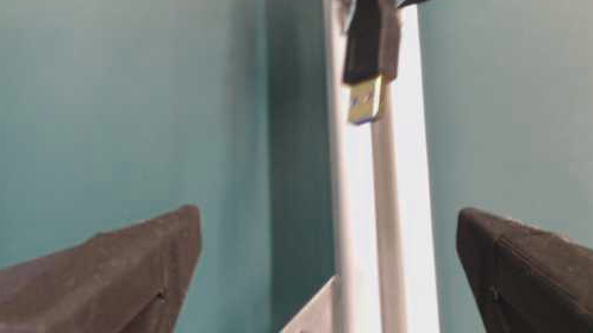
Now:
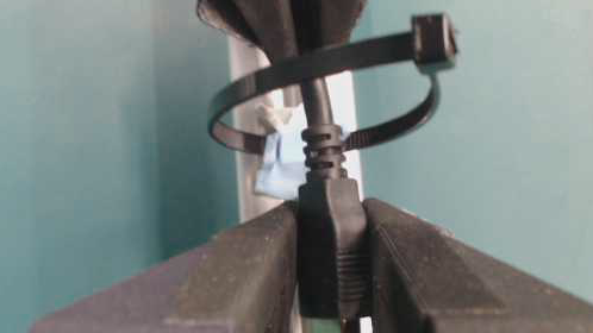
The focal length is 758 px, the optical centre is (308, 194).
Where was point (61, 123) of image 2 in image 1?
[193, 1]
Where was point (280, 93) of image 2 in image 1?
out of view
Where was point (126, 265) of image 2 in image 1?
[238, 101]
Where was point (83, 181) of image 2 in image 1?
[208, 42]
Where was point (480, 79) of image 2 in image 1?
out of view
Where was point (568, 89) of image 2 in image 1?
[564, 0]
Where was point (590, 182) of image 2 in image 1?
[579, 66]
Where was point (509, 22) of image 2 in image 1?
out of view
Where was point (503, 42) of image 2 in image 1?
out of view
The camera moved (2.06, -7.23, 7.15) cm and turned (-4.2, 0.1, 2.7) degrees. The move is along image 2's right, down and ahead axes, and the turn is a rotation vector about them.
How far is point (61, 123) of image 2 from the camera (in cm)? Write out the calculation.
In image 1: (193, 1)
Lens distortion: small
Without the rotation = (193, 1) rotated by (4.2, -0.1, -2.7) degrees = (179, -54)
Parallax in y = -54 - 123 = -177 px
Pixels from centre = -54 - 194 = -248 px
Depth = (focal length × move down - pixels from centre × move ahead) / parallax = (758 × (-7.23) - (-248) × 7.15) / (-177) = (-5480.34 - (-1773.2)) / (-177) = -3707.14 / (-177) = 20.9 cm
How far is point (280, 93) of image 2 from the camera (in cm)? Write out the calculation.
In image 1: out of view, so can't triangulate
Depth ≈ 18.6 cm
